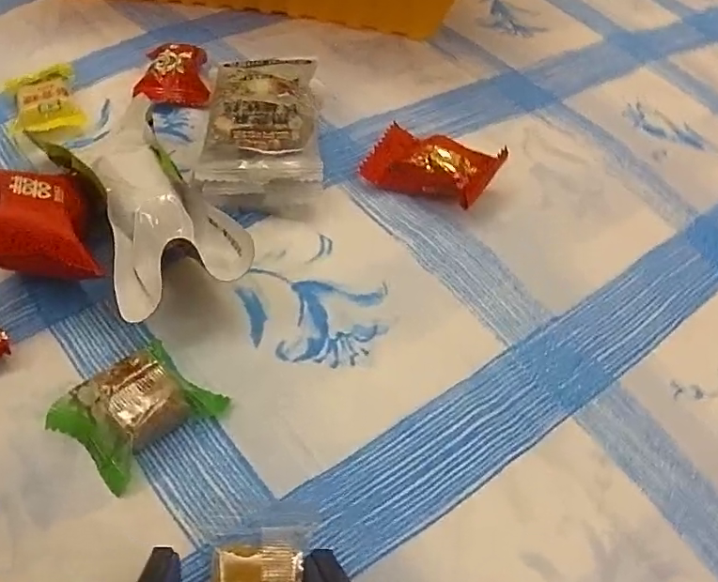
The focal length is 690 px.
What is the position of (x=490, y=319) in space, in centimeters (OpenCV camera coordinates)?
(4.3, 0.9, 22.8)

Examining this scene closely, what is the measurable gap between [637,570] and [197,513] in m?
0.12

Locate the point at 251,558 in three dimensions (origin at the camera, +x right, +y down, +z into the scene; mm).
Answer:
(-24, 62, 154)

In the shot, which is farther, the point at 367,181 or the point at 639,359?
the point at 367,181

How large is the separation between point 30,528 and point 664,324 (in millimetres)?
218

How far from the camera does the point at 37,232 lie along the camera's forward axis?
0.20 metres

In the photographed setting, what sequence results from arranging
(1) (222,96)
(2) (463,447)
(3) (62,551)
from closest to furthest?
(3) (62,551)
(2) (463,447)
(1) (222,96)

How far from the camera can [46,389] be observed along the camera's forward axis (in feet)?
0.63

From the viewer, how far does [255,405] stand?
7.76 inches

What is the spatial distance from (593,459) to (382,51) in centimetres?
22.3

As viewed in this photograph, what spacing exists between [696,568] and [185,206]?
191mm

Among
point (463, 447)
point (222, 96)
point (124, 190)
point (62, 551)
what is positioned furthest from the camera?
point (222, 96)

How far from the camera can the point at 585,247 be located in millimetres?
257

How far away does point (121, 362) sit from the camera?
184 mm

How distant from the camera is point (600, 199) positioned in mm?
279

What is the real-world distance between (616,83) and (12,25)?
32.6 cm

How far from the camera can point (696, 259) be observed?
0.868 feet

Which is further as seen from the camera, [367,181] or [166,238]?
[367,181]

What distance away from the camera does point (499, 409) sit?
8.09 inches

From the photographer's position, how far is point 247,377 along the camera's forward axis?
0.20 meters

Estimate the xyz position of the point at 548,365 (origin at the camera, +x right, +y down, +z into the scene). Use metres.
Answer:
(0.061, 0.022, 0.219)

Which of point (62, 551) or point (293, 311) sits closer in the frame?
point (62, 551)

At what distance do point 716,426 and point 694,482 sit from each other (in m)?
0.03
